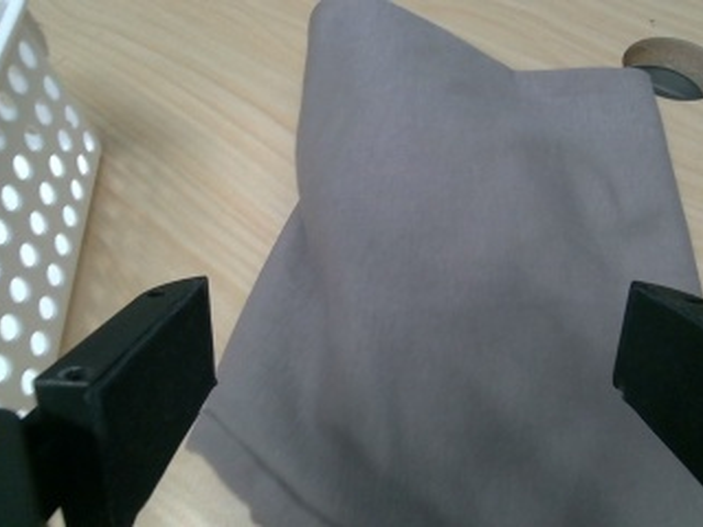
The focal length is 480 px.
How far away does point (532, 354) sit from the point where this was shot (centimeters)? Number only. 13.2
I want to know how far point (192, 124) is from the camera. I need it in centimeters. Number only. 24.5
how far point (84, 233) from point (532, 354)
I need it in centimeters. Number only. 19.3
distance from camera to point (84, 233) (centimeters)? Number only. 21.5
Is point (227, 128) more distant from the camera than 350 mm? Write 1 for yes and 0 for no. 0
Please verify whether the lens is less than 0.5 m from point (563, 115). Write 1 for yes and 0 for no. 1
